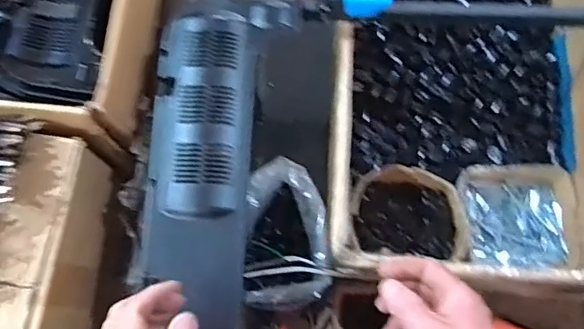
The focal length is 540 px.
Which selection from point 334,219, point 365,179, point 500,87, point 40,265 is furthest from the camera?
point 500,87

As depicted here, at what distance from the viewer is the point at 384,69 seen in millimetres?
856

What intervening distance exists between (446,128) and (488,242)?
0.618 feet

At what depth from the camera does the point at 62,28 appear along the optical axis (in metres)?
0.719

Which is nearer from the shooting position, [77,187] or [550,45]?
[77,187]

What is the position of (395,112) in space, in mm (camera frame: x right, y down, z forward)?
(164, -83, 853)

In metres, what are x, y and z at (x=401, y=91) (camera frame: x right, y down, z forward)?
(0.177, -0.118, 0.868)

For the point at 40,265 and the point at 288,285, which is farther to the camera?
the point at 288,285

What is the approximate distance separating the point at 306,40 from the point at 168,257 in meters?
0.511

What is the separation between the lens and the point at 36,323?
0.572 meters

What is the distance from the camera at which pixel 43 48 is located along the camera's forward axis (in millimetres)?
711

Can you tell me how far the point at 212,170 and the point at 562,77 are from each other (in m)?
0.553

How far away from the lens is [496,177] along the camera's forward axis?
2.592 ft

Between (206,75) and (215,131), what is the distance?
0.070 metres

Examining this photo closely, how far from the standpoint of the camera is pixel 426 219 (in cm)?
79.0

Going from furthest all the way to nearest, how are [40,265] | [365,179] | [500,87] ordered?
[500,87] > [365,179] > [40,265]

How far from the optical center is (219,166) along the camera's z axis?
0.613m

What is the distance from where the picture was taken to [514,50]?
32.32 inches

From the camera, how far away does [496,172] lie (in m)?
0.781

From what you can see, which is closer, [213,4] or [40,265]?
[40,265]

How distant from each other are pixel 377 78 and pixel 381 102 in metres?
0.042

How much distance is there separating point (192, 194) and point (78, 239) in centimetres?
14.5

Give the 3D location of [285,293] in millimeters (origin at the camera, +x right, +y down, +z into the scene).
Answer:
(-8, 160, 669)
